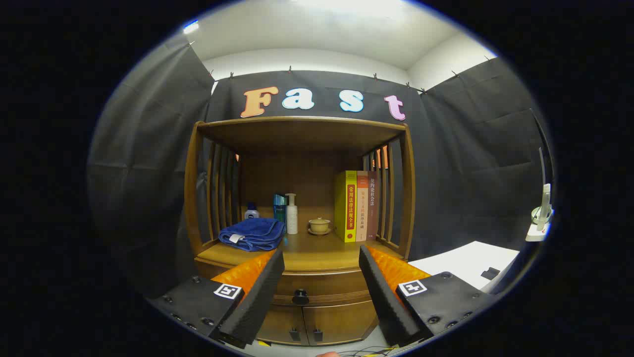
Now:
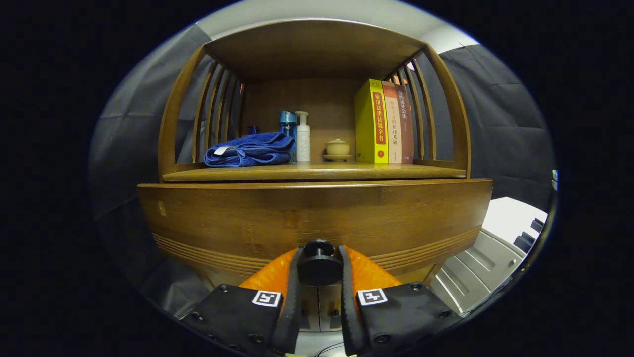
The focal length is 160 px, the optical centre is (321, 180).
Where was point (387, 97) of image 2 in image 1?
[359, 188]
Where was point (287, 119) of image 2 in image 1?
[279, 202]
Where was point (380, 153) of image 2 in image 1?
[349, 236]
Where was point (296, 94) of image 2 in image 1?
[286, 173]
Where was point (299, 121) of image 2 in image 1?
[288, 201]
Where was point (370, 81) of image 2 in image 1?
[347, 173]
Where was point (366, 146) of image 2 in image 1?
[340, 224]
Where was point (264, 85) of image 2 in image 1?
[257, 158]
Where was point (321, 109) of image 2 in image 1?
[306, 187]
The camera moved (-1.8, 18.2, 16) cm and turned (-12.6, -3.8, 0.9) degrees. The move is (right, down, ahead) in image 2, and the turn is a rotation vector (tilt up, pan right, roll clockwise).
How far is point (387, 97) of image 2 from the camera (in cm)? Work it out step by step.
In image 1: (359, 188)
Lens distortion: too large to triangulate
Estimated depth ~ 36.5 cm
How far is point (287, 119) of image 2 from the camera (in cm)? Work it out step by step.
In image 1: (279, 202)
Lens distortion: too large to triangulate
Estimated depth ~ 45.8 cm
